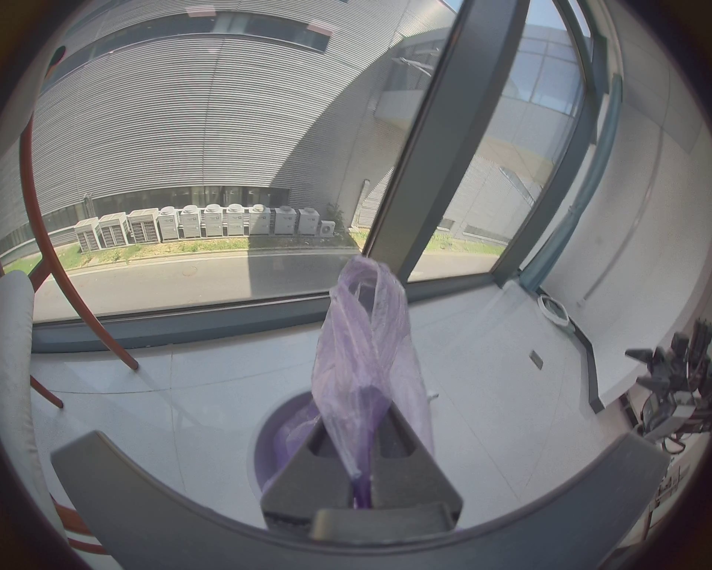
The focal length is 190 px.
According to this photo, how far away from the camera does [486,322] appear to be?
3.254ft

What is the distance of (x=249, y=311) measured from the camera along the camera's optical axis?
1.781ft

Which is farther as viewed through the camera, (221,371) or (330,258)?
(330,258)

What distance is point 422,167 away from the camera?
0.418 metres

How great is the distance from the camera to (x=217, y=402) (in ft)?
1.205

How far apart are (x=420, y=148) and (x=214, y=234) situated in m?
0.554

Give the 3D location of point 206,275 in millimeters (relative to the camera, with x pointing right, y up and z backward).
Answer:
(-417, 25, -456)

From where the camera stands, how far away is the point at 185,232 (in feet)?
1.172

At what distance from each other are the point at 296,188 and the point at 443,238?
2.267 feet

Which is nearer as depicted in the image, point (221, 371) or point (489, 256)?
point (221, 371)

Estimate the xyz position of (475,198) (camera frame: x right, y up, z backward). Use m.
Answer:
(0.544, 0.394, -0.749)

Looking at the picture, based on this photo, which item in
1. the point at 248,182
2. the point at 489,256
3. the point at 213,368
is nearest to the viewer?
the point at 248,182

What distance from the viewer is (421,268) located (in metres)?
0.928

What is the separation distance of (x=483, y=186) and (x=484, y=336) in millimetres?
747

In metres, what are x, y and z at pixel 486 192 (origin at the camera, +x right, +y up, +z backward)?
(0.617, 0.440, -0.754)

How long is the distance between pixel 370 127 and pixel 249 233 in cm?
39.7

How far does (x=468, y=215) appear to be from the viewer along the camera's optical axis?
80.7cm

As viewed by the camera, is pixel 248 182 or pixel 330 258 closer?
pixel 248 182

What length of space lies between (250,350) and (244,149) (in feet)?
1.683

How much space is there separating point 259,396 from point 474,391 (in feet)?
2.421

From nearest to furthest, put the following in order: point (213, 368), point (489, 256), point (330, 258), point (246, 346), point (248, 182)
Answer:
point (248, 182), point (213, 368), point (246, 346), point (330, 258), point (489, 256)

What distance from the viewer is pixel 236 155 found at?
31.1cm

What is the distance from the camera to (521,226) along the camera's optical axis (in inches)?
48.10
